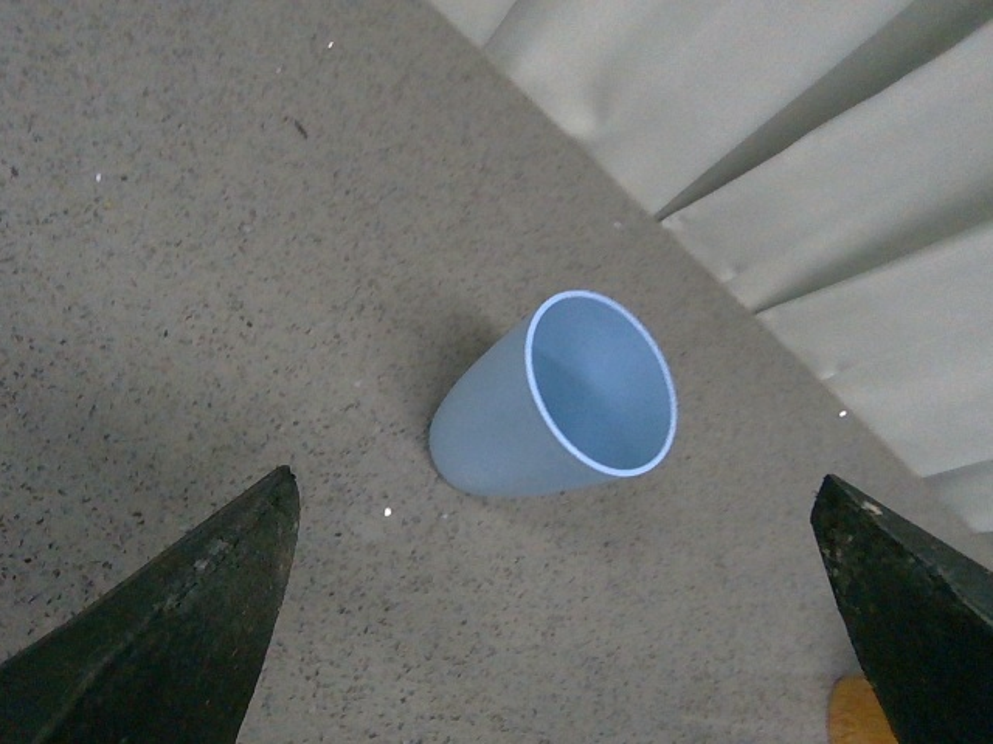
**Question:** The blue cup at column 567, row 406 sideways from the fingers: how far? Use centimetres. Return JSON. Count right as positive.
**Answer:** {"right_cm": 2.6}

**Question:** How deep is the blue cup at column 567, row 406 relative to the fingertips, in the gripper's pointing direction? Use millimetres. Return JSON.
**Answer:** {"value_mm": 182}

